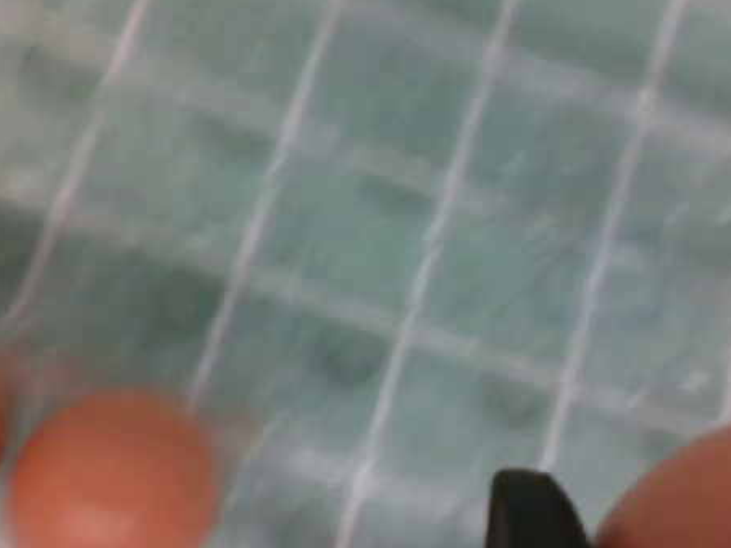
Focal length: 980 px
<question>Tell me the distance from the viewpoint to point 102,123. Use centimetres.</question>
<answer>The camera is 27 cm from point 102,123.</answer>
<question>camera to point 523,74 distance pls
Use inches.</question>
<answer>Maybe 12 in.</answer>
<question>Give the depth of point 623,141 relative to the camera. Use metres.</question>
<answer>0.31 m.</answer>
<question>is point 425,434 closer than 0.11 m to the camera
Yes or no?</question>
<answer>no</answer>
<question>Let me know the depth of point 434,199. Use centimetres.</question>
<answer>Depth: 29 cm.</answer>
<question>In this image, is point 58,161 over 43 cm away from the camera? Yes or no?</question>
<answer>no</answer>
